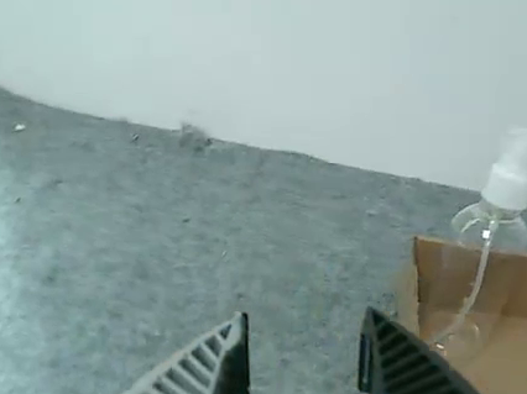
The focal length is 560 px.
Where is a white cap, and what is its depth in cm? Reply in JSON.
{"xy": [510, 182], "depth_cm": 27.0}
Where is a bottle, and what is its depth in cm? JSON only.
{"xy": [471, 290], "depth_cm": 31.3}
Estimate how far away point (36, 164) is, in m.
0.453
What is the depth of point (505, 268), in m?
0.301
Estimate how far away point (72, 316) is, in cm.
33.0
